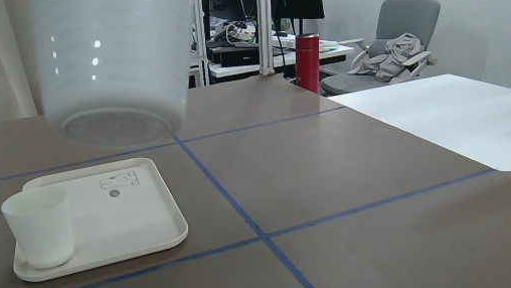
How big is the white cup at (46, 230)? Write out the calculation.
Physical size ≈ 10.1 cm
Edge pixels: (28, 190), (62, 262)
Size in pixels = √((62 − 28)² + (262 − 190)²) = 80 px
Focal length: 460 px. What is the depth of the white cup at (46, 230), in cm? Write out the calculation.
Depth = focal length × physical size ÷ size in pixels = 460 × 10.1 ÷ 80 = 58.1 cm
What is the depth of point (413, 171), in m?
0.743
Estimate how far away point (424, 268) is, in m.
0.521
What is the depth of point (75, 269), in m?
0.563
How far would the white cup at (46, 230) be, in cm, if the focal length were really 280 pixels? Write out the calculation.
Depth = focal length × physical size ÷ size in pixels = 280 × 10.1 ÷ 80 = 35.4 cm
